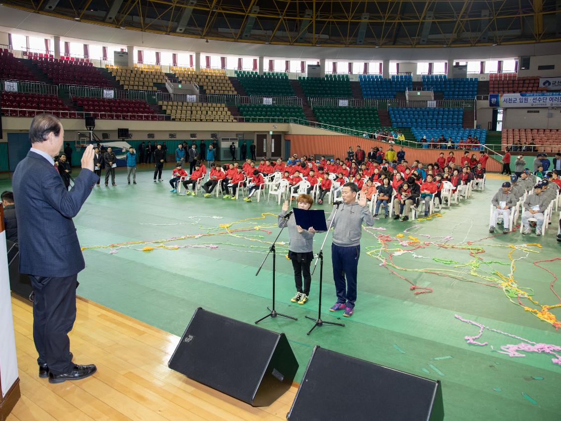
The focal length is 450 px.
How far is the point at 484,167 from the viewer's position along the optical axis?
21362 millimetres

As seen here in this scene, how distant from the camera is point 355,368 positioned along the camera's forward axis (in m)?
3.06

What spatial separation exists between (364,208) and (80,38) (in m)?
31.2

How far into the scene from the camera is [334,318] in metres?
5.93

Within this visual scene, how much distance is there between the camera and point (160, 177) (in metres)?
20.3

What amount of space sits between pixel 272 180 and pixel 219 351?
15.1 m

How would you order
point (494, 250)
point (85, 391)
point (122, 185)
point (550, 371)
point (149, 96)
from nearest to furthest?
point (85, 391) → point (550, 371) → point (494, 250) → point (122, 185) → point (149, 96)

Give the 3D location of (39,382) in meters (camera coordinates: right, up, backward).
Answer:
(-1.94, -1.39, -3.63)

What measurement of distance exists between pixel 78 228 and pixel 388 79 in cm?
3326

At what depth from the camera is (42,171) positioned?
322 centimetres

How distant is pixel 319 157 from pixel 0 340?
28485mm

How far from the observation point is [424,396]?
2795mm

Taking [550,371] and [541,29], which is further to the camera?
[541,29]

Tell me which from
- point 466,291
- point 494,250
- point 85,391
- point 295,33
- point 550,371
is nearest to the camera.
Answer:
point 85,391

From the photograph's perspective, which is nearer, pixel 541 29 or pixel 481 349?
pixel 481 349

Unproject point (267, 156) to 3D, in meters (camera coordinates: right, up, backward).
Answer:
(-0.94, 3.96, -32.93)

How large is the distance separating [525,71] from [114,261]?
37.3 metres

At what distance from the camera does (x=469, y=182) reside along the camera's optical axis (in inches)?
660

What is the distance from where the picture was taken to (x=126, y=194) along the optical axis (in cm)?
1625

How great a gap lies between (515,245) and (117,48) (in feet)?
114

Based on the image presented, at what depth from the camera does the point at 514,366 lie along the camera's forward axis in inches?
187

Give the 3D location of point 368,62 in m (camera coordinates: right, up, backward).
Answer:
(7.81, 13.10, -40.07)

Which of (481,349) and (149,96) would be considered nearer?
(481,349)
